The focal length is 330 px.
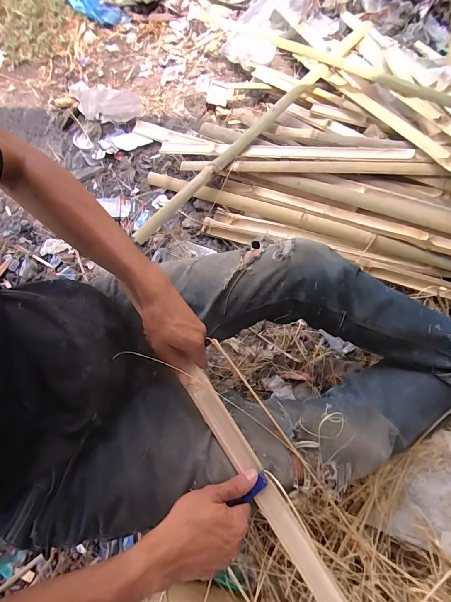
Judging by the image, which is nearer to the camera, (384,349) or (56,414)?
(56,414)

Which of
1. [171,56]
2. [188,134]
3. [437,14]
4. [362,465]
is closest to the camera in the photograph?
[362,465]

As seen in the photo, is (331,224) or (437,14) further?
(437,14)

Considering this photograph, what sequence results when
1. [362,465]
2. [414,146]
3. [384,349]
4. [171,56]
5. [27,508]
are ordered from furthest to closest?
[171,56], [414,146], [384,349], [362,465], [27,508]

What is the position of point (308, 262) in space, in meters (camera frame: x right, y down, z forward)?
(0.130, -0.062, 0.519)

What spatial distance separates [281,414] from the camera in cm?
48.1

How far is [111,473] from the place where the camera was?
0.41 meters

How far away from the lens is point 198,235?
0.84m

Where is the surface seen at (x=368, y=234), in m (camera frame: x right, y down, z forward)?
(0.330, -0.155, 0.761)

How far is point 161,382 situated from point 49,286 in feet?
0.72

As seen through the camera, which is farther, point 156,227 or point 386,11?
point 386,11

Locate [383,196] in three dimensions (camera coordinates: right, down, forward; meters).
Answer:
(0.367, -0.243, 0.763)

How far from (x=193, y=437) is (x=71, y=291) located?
0.906ft

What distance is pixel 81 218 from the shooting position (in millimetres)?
408

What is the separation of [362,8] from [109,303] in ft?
4.37

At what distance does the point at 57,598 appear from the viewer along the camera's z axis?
1.083 ft

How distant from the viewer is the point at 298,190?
0.81 meters

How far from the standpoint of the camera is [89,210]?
16.40 inches

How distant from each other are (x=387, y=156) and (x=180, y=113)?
0.60 meters

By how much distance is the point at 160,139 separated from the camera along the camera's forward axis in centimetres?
91.2

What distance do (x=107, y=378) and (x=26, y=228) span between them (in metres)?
0.64

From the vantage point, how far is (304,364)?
724 millimetres

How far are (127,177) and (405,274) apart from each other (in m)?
0.76
